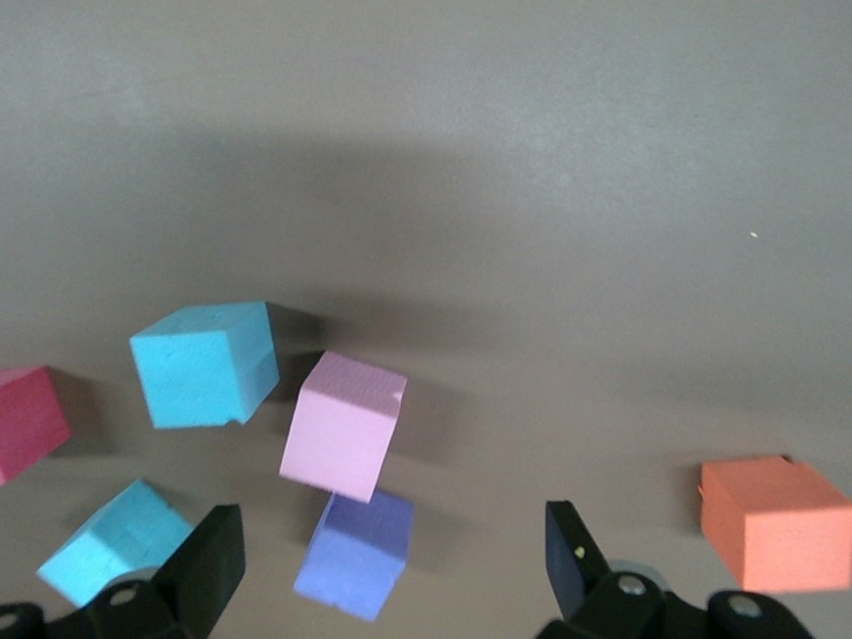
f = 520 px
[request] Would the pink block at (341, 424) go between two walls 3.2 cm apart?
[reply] No.
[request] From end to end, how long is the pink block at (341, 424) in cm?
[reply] 8.4 cm.
